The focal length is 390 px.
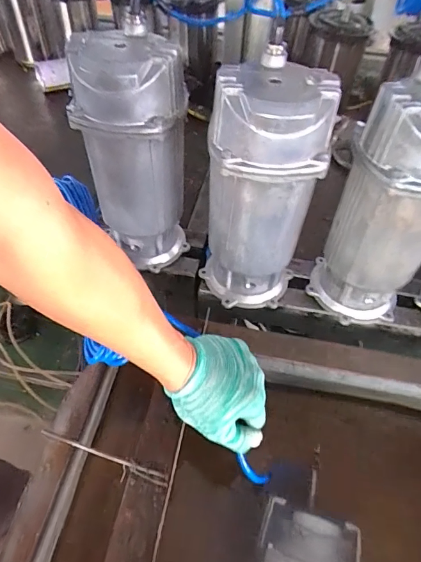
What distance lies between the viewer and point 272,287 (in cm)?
56.8

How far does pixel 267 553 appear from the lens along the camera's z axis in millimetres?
461

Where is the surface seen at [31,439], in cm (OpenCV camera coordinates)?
(-56.8, 50.3, 123.3)

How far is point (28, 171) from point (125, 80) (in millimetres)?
213

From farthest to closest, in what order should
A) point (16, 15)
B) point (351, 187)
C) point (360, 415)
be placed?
1. point (16, 15)
2. point (360, 415)
3. point (351, 187)

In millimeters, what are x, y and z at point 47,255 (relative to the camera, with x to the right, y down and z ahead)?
(-106, -16, 253)

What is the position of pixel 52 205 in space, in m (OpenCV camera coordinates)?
(-0.099, -0.047, 0.243)

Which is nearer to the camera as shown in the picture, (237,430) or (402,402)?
(237,430)

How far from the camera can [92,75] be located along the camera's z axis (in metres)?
0.402

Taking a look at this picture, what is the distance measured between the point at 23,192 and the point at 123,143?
0.769ft

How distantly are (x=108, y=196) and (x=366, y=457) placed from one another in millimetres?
536

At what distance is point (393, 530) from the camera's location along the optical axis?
0.562 meters

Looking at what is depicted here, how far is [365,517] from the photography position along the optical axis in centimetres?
57.4

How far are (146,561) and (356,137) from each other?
1.653ft

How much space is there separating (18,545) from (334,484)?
0.435 meters

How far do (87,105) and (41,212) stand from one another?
246 millimetres

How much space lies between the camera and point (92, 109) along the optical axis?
42.8cm

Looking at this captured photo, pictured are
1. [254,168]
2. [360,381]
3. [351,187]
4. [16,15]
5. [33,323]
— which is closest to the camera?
[254,168]

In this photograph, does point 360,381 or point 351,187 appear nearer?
point 351,187

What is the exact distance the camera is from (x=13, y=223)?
23.5 centimetres

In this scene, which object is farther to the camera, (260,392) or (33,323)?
(33,323)

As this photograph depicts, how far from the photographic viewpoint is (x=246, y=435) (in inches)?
16.24

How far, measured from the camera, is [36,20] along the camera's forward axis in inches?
39.65
